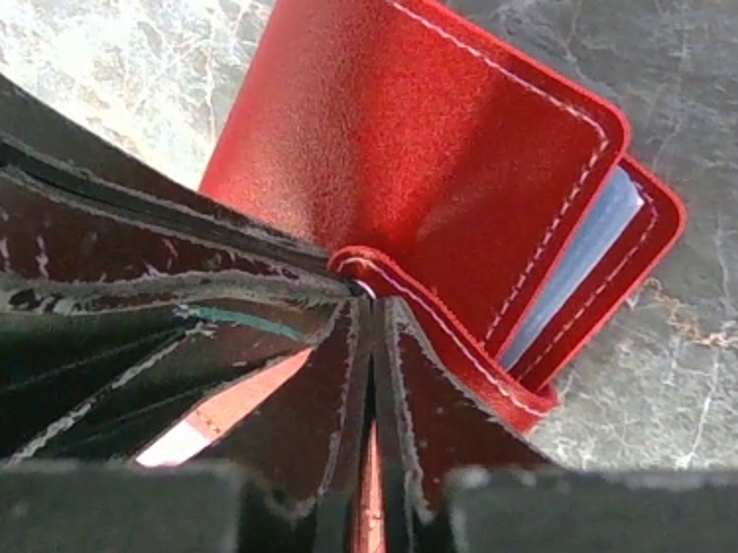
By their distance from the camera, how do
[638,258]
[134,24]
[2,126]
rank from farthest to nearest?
[134,24], [638,258], [2,126]

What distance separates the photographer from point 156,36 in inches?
7.45

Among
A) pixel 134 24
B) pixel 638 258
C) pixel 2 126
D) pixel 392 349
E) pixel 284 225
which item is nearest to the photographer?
pixel 2 126

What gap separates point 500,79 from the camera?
13.4 cm

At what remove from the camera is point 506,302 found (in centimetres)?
14.2

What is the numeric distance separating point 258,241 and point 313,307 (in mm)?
15

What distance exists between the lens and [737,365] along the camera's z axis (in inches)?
5.37

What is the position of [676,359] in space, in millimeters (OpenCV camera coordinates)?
(51, 14, 142)

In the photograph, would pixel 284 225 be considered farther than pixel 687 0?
Yes

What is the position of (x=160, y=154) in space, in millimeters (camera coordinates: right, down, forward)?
(-49, -29, 198)

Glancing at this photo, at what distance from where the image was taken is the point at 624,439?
0.496 ft

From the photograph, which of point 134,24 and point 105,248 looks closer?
point 105,248

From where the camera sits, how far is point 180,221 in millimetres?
116

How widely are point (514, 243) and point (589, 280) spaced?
14 millimetres

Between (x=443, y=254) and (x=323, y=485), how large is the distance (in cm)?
7.8

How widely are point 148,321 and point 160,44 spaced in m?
0.095

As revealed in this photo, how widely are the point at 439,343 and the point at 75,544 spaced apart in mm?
116

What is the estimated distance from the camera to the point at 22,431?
0.111 meters

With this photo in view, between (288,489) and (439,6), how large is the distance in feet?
0.310

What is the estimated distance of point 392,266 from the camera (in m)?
0.150

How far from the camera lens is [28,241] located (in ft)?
0.277

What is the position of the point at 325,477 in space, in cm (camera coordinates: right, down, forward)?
(-0.4, 1.7, 7.5)

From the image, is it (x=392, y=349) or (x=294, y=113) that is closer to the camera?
(x=392, y=349)
